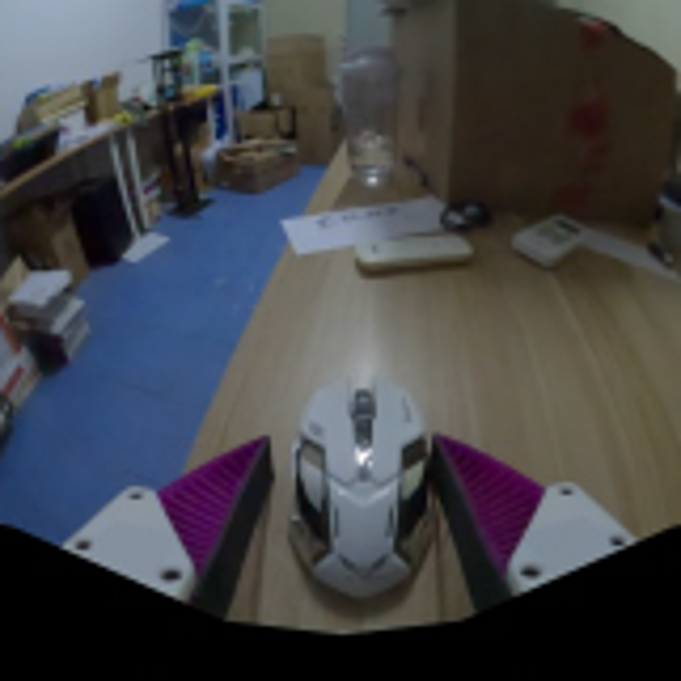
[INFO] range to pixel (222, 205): 2.30 meters
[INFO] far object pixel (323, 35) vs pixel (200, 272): pixel (323, 35)
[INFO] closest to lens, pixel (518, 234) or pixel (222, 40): pixel (518, 234)
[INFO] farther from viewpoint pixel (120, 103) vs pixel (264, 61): pixel (264, 61)
